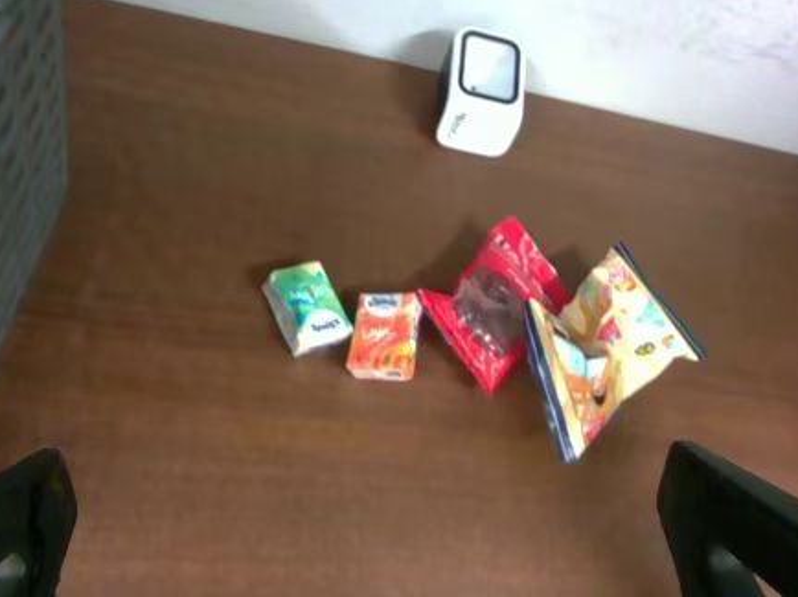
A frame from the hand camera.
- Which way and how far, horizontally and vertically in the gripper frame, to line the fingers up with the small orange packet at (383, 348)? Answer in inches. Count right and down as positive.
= 0.4, 8.2
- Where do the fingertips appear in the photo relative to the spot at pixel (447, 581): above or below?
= above
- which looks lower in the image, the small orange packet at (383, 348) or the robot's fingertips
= the robot's fingertips
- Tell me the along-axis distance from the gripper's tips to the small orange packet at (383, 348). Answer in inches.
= 13.8
